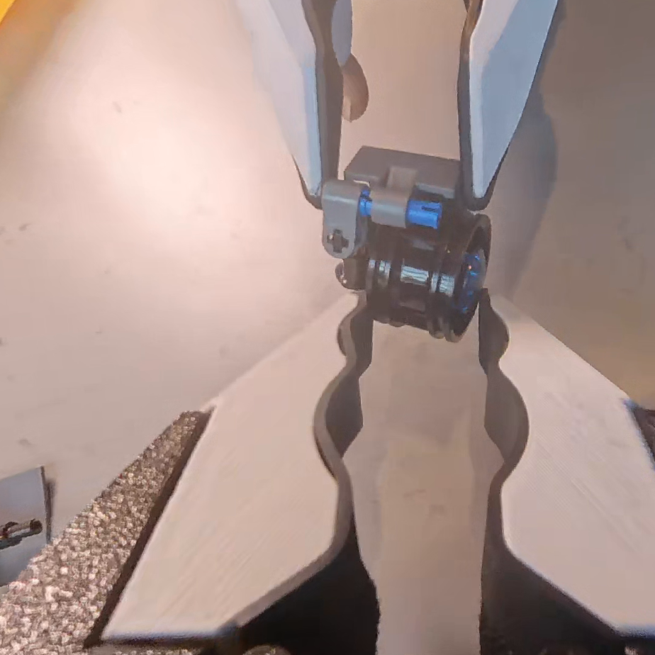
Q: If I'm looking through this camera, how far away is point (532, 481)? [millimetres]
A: 77 mm
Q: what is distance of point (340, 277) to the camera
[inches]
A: 5.3 in
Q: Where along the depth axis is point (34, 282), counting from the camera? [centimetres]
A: 25.5 cm
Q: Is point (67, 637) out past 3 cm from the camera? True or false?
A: True
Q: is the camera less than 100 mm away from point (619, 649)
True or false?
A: True
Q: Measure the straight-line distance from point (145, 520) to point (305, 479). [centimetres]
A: 2.1 cm
